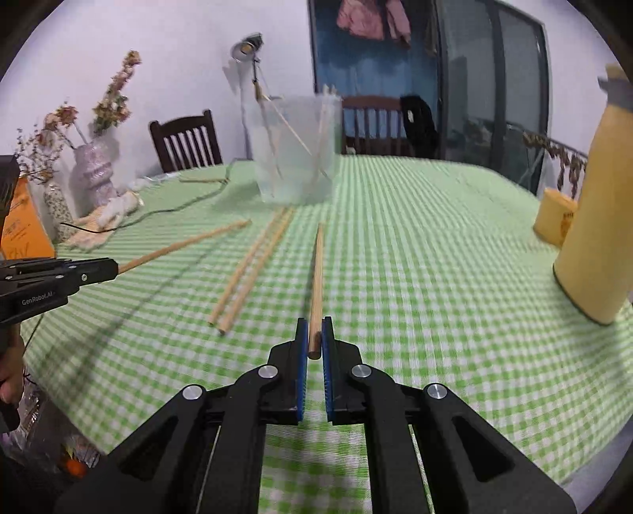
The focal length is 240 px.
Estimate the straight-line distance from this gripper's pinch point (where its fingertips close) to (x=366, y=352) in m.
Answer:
0.064

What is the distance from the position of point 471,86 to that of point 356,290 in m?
2.396

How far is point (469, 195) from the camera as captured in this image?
0.416 meters

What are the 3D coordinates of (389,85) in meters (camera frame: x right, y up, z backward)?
(0.965, 2.244, -2.399)

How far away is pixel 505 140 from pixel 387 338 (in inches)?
101.45

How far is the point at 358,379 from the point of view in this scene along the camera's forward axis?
7.2 centimetres

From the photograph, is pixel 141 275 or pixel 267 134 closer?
pixel 141 275

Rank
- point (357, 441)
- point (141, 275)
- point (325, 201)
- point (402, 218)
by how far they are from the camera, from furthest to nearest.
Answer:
1. point (325, 201)
2. point (402, 218)
3. point (141, 275)
4. point (357, 441)

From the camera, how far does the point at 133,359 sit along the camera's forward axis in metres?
0.162

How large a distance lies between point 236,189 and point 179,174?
409mm

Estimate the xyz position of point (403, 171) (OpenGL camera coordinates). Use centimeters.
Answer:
(22.1, 22.4, -54.4)

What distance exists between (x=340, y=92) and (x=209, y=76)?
1.994 m

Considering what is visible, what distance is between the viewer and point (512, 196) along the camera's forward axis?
16.68 inches

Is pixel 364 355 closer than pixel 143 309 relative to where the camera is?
Yes

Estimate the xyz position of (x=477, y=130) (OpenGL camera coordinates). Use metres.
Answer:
(1.520, 1.220, -1.646)

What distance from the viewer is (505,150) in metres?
1.636

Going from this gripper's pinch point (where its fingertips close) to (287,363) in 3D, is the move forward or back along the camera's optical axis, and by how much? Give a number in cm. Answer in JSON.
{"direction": "back", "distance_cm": 4.7}

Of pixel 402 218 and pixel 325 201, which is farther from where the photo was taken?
pixel 325 201

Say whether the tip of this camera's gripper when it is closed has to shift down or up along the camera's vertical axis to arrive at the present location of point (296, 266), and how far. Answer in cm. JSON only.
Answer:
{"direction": "up", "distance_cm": 3.1}

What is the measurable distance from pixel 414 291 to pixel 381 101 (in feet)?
3.671

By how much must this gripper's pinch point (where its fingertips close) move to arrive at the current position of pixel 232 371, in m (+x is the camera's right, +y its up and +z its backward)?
(-0.062, -0.045, -0.033)

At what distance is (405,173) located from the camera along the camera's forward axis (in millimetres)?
530

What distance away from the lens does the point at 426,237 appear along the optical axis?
0.291 metres

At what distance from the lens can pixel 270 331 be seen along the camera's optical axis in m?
0.192

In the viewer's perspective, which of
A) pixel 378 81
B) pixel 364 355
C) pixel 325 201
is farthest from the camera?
pixel 378 81

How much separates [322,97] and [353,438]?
1.248ft

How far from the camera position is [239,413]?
0.185ft
